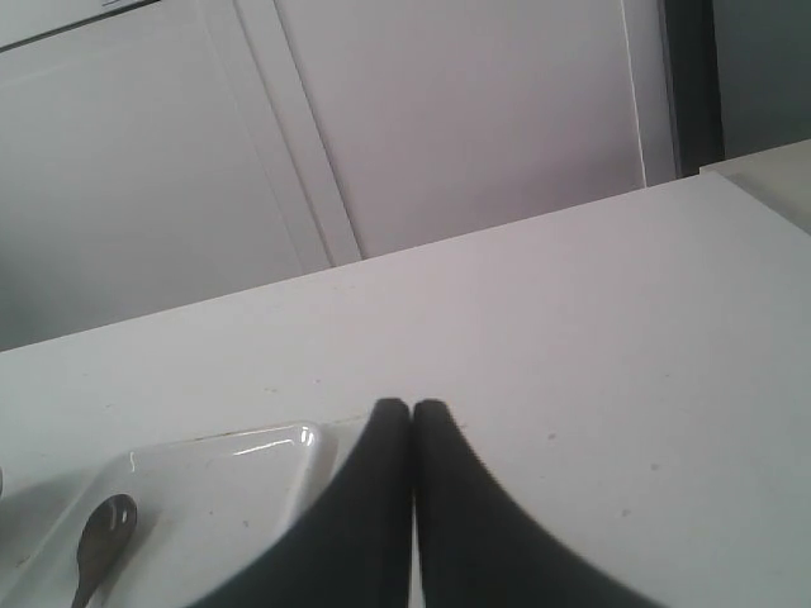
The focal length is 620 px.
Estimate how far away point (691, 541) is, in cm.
31.0
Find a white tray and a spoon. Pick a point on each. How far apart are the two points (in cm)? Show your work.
White tray: pixel (217, 508), depth: about 44.4 cm
Spoon: pixel (103, 533), depth: about 43.3 cm
Gap in the image plane: about 7.6 cm
Depth gap = 44.4 - 43.3 = 1.1 cm
Straight-line distance = sqrt(gap in the image plane^2 + depth gap^2) = sqrt(7.6^2 + 1.1^2) = 7.7 cm
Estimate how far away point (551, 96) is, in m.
0.884
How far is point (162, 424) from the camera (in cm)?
56.8
